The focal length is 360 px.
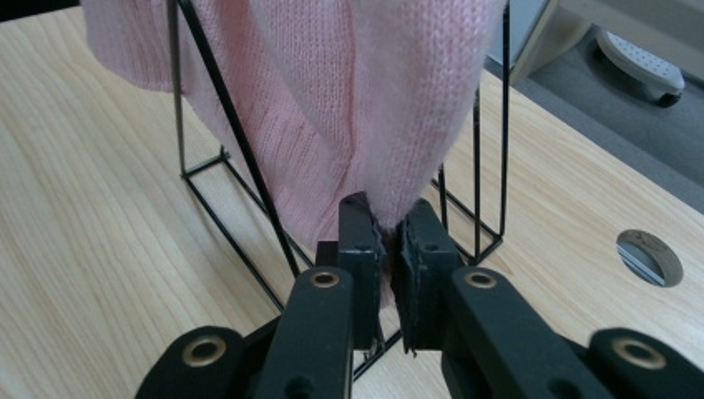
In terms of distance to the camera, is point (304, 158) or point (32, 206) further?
point (32, 206)

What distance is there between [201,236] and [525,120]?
0.32m

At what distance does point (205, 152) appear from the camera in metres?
0.29

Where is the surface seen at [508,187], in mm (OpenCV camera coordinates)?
(134, -10, 306)

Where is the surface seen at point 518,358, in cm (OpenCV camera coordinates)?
(2.3, 2.2, 4.9)

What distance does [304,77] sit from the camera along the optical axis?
92 millimetres

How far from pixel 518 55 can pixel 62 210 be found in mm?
1411

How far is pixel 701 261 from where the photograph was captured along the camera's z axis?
0.28 metres

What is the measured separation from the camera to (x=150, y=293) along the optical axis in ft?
0.73

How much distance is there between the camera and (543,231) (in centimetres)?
28.4

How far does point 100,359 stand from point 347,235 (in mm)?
199

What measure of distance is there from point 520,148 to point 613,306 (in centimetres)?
15.1

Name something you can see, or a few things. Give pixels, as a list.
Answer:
- pink hat [332, 107]

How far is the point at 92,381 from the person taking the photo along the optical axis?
193 millimetres

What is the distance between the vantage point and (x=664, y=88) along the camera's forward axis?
1361 millimetres

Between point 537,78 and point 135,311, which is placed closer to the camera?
point 135,311

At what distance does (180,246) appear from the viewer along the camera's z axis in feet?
0.80
